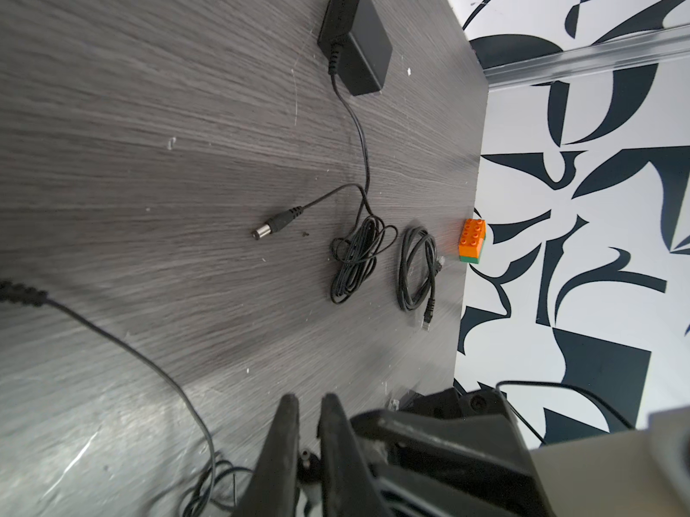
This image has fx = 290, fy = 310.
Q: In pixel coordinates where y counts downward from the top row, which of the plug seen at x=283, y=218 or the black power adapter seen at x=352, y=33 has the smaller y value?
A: the black power adapter
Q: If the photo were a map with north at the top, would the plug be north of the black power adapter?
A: no
